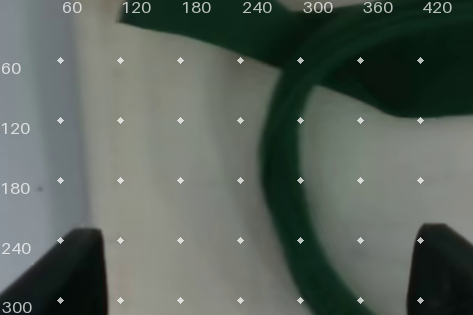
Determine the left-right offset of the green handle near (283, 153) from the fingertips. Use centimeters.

right by 1.4 centimetres

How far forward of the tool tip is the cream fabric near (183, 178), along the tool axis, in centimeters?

~12.0 centimetres

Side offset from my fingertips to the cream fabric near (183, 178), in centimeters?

left by 2.5 centimetres

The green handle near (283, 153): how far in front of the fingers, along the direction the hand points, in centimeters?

~11.5 centimetres

